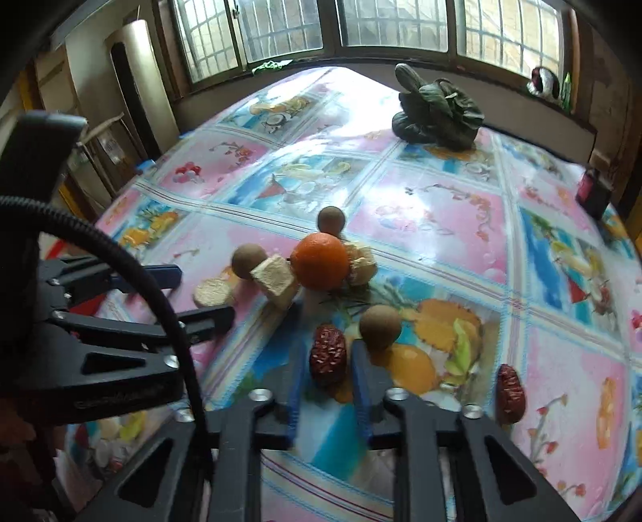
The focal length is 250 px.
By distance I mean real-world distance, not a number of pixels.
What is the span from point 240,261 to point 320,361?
0.275ft

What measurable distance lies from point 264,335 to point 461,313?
11.9cm

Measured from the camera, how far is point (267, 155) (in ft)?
0.98

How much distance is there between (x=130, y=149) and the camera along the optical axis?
1.14 m

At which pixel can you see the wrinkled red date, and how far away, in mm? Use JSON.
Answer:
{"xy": [327, 353], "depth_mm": 116}

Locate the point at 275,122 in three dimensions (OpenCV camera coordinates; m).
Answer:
(-0.074, -0.251, 0.318)

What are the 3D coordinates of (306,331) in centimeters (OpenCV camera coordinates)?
(-0.9, 2.7, 14.0)

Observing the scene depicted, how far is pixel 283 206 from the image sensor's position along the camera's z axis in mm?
216

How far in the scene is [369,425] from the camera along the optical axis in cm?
6.8

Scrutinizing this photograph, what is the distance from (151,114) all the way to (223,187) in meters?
1.79

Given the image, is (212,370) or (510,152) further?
(510,152)

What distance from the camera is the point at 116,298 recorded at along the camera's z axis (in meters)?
0.18

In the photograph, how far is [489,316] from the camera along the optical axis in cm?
12.8

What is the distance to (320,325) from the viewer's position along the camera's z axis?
13.9cm

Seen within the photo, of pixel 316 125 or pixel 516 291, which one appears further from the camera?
pixel 316 125

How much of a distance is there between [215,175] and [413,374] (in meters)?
0.32

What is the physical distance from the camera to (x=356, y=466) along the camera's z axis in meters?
0.09

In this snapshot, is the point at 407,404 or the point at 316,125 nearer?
the point at 407,404
